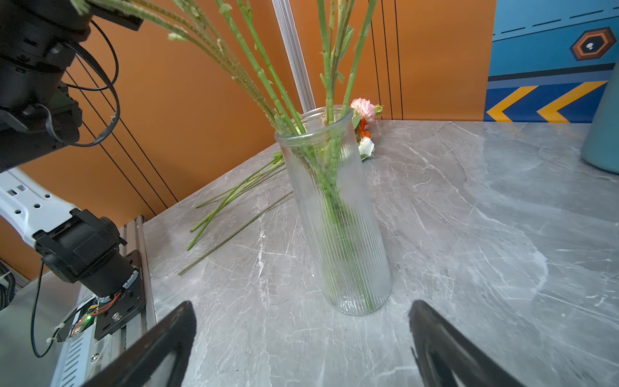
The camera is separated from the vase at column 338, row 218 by 192 mm.
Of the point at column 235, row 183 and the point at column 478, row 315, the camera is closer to the point at column 478, row 315.
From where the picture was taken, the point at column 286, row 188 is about 524 mm away.
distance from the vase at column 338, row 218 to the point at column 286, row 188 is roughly 340 mm
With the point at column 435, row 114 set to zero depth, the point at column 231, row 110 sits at 163 mm.
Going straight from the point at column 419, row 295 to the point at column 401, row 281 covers 23 mm.
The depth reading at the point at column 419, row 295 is 241 mm.
